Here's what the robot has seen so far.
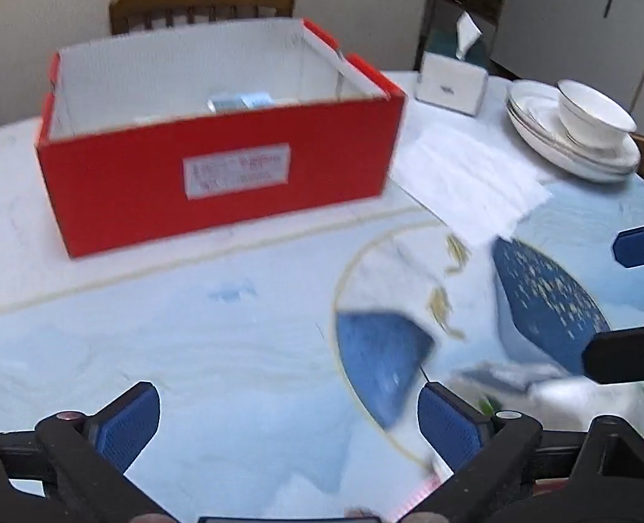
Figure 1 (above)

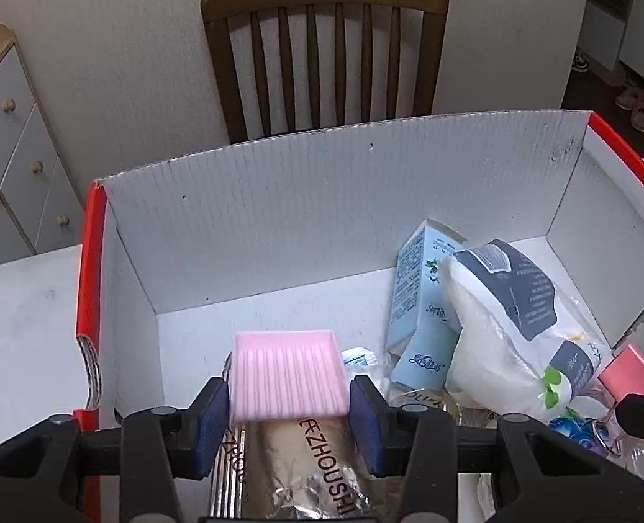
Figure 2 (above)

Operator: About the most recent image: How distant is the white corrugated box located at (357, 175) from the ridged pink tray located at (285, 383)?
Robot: 0.118 m
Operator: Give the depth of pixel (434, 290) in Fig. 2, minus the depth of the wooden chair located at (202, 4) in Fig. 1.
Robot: -0.757 m
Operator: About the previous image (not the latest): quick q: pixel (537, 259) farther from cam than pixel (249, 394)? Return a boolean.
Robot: true
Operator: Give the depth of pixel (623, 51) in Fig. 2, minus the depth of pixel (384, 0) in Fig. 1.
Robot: 0.713 m
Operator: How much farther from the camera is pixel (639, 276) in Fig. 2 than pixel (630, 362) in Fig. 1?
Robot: 0.087 m
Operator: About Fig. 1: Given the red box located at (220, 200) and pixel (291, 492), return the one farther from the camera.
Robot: the red box located at (220, 200)
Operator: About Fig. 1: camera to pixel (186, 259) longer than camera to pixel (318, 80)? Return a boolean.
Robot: false
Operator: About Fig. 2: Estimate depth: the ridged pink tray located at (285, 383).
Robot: 0.158 m
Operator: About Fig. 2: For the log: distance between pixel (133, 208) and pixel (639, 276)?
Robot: 0.273 m
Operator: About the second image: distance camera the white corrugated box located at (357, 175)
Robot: 0.233 m
